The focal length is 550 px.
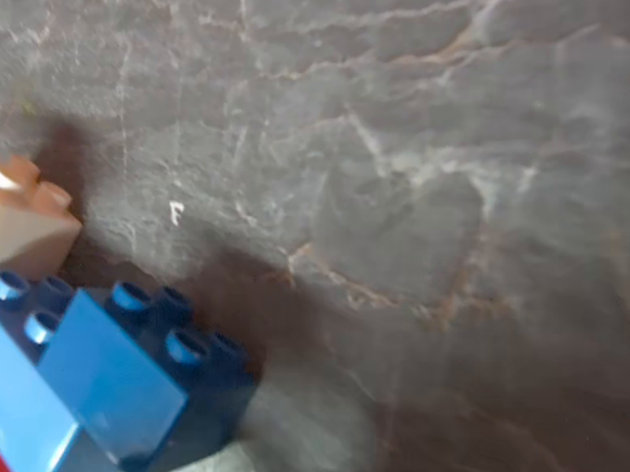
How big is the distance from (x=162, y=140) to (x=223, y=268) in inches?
1.45

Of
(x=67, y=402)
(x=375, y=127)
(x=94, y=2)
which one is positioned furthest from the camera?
(x=94, y=2)

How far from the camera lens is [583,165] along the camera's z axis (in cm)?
11.2

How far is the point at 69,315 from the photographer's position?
10.3 cm

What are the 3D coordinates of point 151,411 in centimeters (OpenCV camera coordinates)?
(-2.9, 2.9, 9.5)

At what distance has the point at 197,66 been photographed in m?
0.139

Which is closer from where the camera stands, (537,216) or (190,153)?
(537,216)

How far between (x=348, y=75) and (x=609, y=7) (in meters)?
0.045

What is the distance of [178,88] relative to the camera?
14.0cm

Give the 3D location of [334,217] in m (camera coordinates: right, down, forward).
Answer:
(0.003, -0.004, 0.123)

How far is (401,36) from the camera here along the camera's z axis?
4.89 inches

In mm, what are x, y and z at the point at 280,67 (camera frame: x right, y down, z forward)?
(-9, -37, 132)

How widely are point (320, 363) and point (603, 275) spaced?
51 mm

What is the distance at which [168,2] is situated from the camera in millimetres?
144

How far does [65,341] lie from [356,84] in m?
0.080

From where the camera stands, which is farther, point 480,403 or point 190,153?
point 190,153

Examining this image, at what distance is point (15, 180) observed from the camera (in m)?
0.126

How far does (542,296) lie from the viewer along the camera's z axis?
11.1 centimetres

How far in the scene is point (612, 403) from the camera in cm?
10.7

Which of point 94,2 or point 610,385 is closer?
point 610,385

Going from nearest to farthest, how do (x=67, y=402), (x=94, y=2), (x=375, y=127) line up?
1. (x=67, y=402)
2. (x=375, y=127)
3. (x=94, y=2)

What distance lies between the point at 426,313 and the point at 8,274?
9.3 cm
